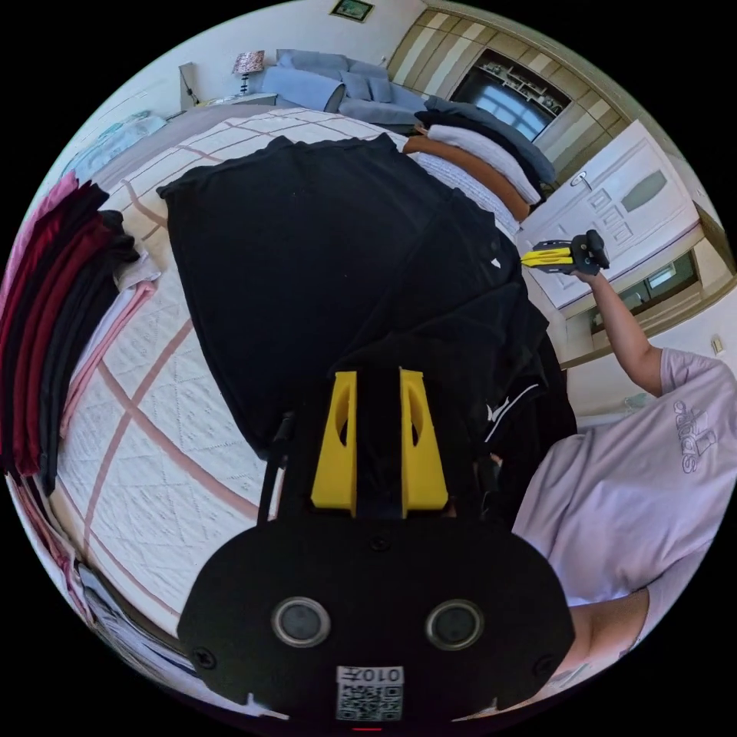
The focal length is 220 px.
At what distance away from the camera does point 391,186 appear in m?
0.296

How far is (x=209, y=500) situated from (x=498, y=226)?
0.688 m

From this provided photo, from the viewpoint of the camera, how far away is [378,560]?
0.042 m

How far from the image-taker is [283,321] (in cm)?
18.5

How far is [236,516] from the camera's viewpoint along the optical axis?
13.5 cm

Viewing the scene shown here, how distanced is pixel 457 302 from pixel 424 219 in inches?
6.27

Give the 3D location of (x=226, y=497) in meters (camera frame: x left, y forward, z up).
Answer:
(0.119, 0.136, -0.099)

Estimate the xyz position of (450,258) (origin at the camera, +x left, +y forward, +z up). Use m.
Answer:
(-0.115, 0.279, 0.175)

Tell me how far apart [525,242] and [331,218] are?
2.240 meters

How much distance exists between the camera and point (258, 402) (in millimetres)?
161

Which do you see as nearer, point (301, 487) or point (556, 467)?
point (301, 487)

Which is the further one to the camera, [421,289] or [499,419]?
[499,419]

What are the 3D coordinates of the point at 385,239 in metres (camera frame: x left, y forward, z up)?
(-0.018, 0.250, 0.180)

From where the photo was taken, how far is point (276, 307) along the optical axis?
0.610 ft

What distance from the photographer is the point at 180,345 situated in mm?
153

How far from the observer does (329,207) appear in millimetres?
237

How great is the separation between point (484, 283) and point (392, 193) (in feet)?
0.721

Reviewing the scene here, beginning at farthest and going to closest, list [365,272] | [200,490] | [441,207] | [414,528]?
[441,207], [365,272], [200,490], [414,528]

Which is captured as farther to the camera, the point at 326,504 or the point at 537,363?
the point at 537,363

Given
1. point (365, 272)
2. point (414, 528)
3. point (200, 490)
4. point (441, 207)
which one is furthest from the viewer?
point (441, 207)

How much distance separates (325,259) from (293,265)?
0.037 m

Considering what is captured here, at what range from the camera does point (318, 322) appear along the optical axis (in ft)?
0.642

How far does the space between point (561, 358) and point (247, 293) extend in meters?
2.276
